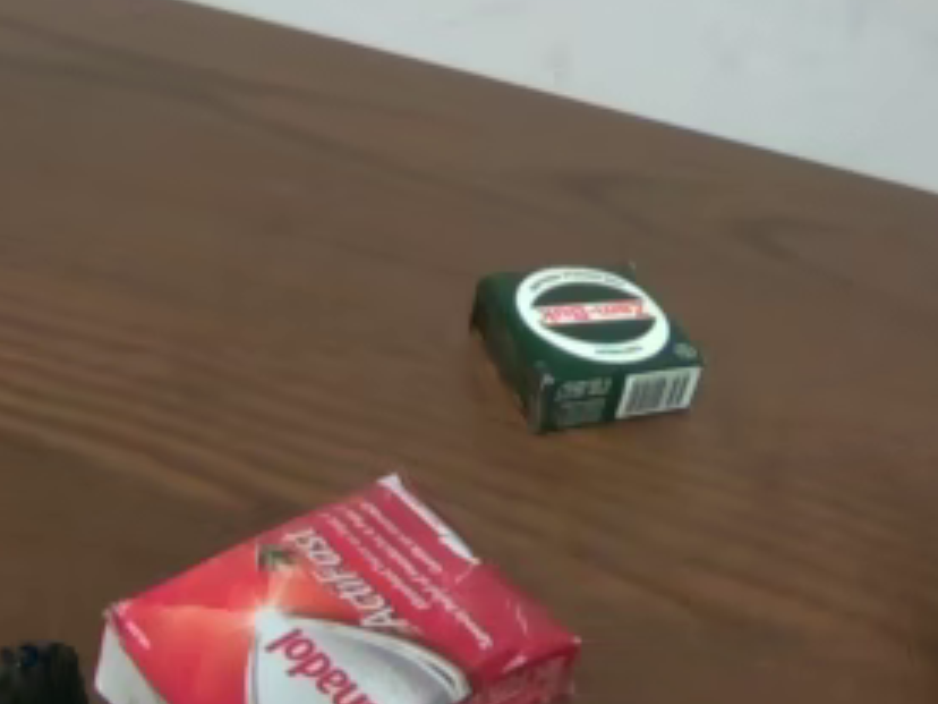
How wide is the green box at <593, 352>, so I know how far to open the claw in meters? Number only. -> 0.068
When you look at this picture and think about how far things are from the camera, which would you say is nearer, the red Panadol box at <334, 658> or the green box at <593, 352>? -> red Panadol box
